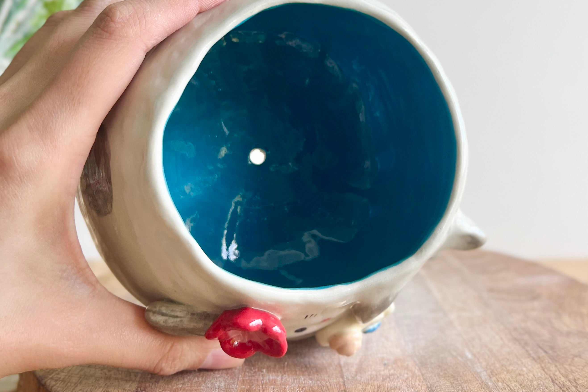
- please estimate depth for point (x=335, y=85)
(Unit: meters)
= 0.358
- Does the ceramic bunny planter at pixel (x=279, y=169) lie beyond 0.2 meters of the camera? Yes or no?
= Yes
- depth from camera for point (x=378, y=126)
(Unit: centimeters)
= 35.2
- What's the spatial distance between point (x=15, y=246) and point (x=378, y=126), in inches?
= 4.5
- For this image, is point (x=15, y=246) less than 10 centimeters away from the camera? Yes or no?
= No
